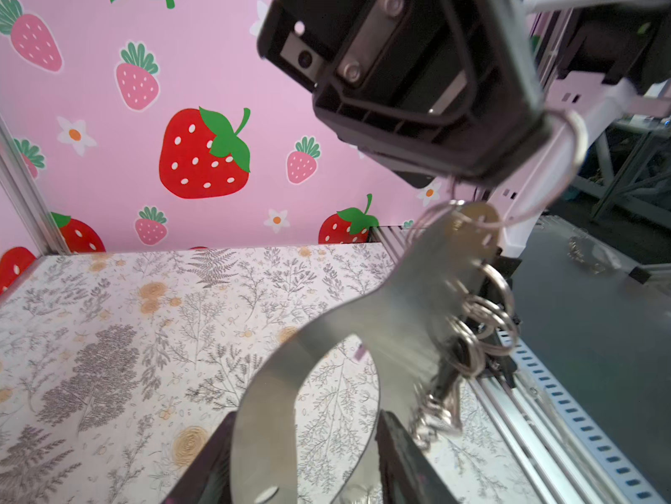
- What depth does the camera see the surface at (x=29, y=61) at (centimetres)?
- 42.1 centimetres
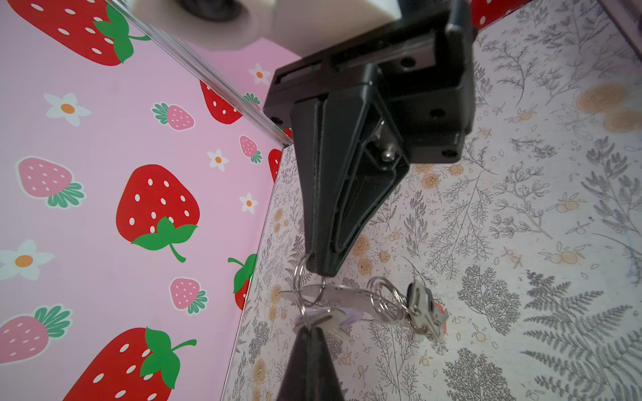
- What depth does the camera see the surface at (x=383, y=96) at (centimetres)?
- 9.7 centimetres
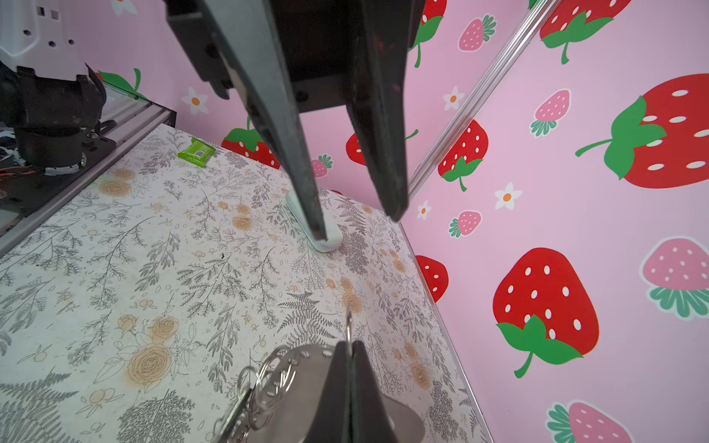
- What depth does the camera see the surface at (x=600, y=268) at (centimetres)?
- 39.9 centimetres
